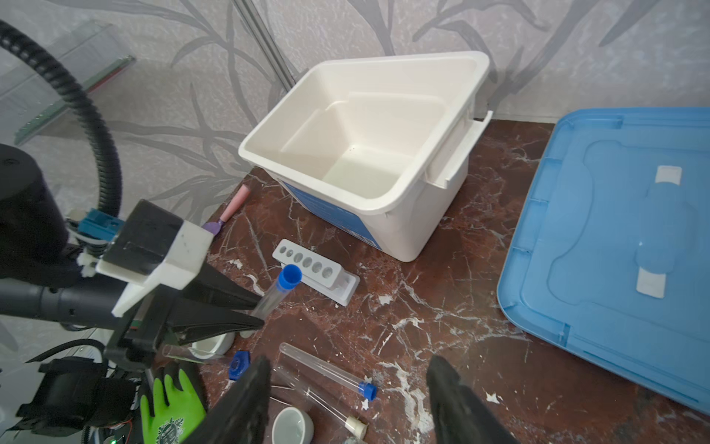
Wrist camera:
**How much left-right adjustment before the fingers are lined up with the blue cap at (368,390)?**
right 0.030 m

**how far is the blue lid at (605,282) off the gripper centerline, left or right?**
right 0.284 m

**How far ahead along the tool axis is the blue lid at (605,282) from the TCP?**
0.150 m

**The blue cap at (368,390): still ahead of the fingertips after they advance 0.3 m in the direction they face? Answer yes or no.**
no

